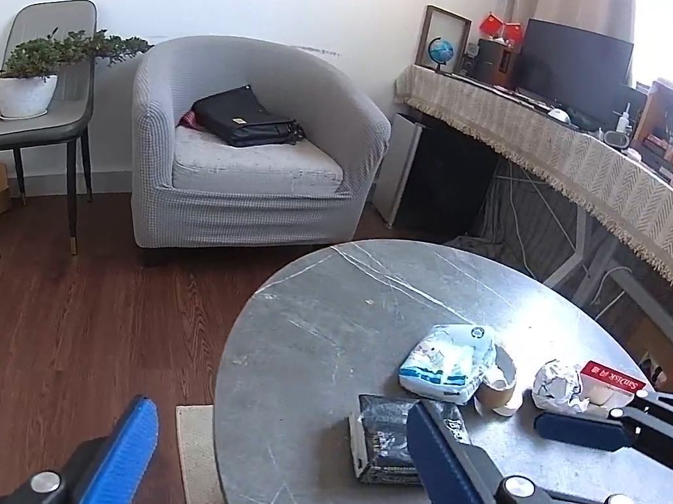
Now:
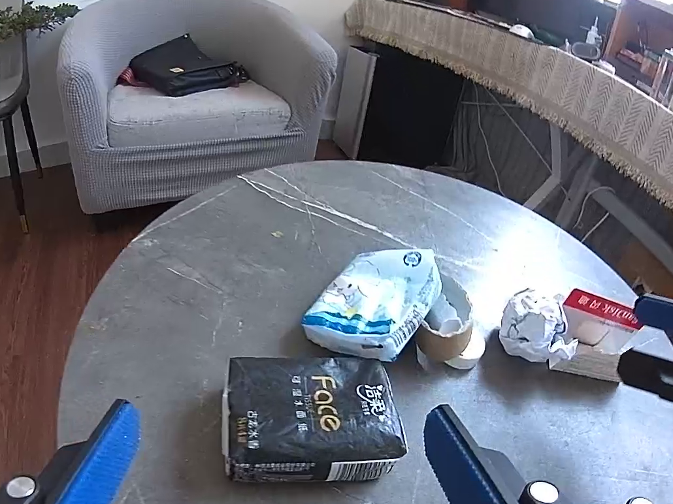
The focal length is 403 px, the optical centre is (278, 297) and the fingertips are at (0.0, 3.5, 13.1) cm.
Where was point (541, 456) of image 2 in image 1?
[558, 481]
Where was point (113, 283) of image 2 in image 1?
[245, 327]
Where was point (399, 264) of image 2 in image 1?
[468, 335]
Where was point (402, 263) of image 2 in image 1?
[469, 335]
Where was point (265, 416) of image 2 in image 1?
[389, 435]
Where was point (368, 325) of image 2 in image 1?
[448, 378]
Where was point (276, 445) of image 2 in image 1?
[398, 455]
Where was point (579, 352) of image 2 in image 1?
[590, 408]
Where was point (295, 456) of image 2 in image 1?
[410, 462]
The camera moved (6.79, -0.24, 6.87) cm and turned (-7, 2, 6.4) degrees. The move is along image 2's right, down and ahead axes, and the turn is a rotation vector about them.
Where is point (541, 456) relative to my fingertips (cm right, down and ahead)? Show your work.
Same point in image 1: (558, 481)
Lens distortion: too large to triangulate
Estimated depth ≈ 17.2 cm
Right of the camera ≈ 14.3 cm
Down from the camera ≈ 8.6 cm
From the fingertips = (right, down, depth) - fingertips = (14.3, 8.6, 17.2) - (0.0, 3.5, 13.1) = (14.3, 5.1, 4.1) cm
Between the fingers? no
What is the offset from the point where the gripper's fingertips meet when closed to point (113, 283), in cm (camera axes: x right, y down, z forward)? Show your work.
Same point in image 1: (245, 327)
Lens distortion: too large to triangulate
Estimated depth ≈ 23.6 cm
Right of the camera ≈ -10.3 cm
Down from the camera ≈ -0.9 cm
From the fingertips = (right, down, depth) - fingertips = (-10.3, -0.9, 23.6) - (0.0, 3.5, 13.1) = (-10.3, -4.4, 10.5) cm
Between the fingers? no
